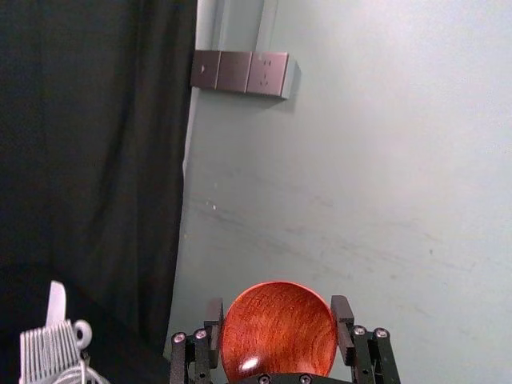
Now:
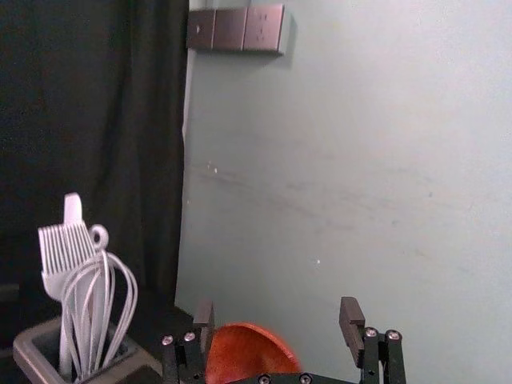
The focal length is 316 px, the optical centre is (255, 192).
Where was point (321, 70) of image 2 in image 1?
[323, 118]
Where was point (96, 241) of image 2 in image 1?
[79, 337]
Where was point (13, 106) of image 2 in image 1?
[13, 142]
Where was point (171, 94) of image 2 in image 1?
[173, 130]
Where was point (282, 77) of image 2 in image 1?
[285, 121]
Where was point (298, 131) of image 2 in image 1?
[298, 176]
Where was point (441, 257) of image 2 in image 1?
[440, 316]
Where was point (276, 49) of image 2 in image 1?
[279, 94]
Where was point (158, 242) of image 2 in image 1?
[152, 275]
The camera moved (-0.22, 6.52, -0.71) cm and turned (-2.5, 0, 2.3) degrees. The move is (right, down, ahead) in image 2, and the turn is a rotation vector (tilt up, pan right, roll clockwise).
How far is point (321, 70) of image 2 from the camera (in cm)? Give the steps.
Same point in image 1: (323, 118)
Lens distortion: small
Corrected for the turn = (323, 118) rotated by (2.5, 0, -2.3) degrees = (320, 101)
Parallax in y = 101 - 70 = 31 px
Pixels from centre = 101 - 192 = -91 px
Depth = (focal length * move down - pixels from centre * move ahead) / parallax = (316 * 6.52 - (-91) * (-0.71)) / 31 = (2060.32 - 64.61) / 31 = 1995.71 / 31 = 64.4 cm
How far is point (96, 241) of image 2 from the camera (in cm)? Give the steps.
Same point in image 1: (79, 337)
Lens distortion: small
Corrected for the turn = (79, 337) rotated by (2.5, 0, -2.3) degrees = (88, 327)
Parallax in y = 327 - 241 = 86 px
Pixels from centre = 327 - 192 = 135 px
Depth = (focal length * move down - pixels from centre * move ahead) / parallax = (316 * 6.52 - 135 * (-0.71)) / 86 = (2060.32 - (-95.85)) / 86 = 2156.17 / 86 = 25.1 cm
